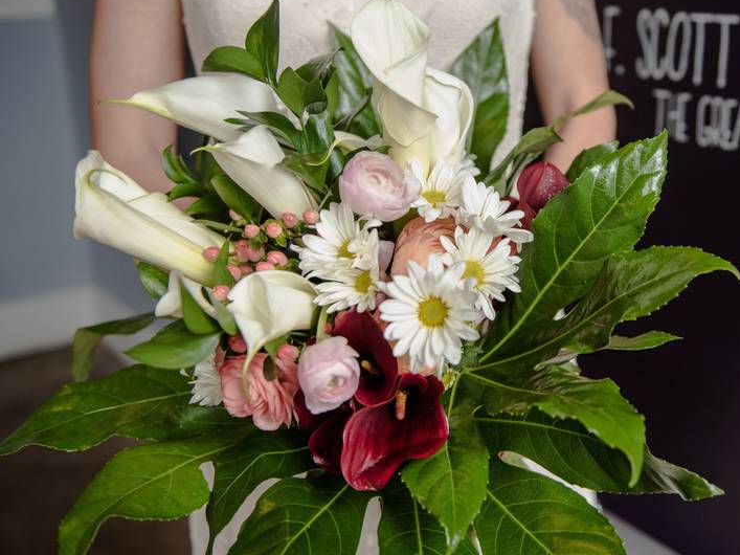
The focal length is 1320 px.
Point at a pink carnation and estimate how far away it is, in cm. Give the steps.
Position in the image: (261, 389)
Edge pixels: (223, 399), (296, 380)
Span in the image = √((296 - 223)² + (399 - 380)²) = 75 px
Real span ≈ 4.5 cm
Depth = focal length × real span / span in the image = 1320 × 4.5 / 75 = 79.2 cm
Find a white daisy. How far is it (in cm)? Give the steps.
Position in the image: (430, 313)
Edge pixels: (425, 367), (436, 256)
Span in the image = √((436 - 425)² + (367 - 256)²) = 112 px
Real span ≈ 6.4 cm
Depth = focal length × real span / span in the image = 1320 × 6.4 / 112 = 75.4 cm
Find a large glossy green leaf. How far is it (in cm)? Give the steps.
Position in the image: (606, 307)
Edge pixels: (478, 372), (707, 252)
Span in the image = √((707 - 478)² + (372 - 252)²) = 259 px
Real span ≈ 15.5 cm
Depth = focal length × real span / span in the image = 1320 × 15.5 / 259 = 79.0 cm
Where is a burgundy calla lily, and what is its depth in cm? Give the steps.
Position in the image: (394, 433)
Edge pixels: (345, 480), (442, 386)
Span in the image = √((442 - 345)² + (480 - 386)²) = 135 px
Real span ≈ 7.8 cm
Depth = focal length × real span / span in the image = 1320 × 7.8 / 135 = 76.3 cm
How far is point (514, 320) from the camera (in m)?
0.83
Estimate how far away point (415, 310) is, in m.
0.76
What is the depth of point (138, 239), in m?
0.77
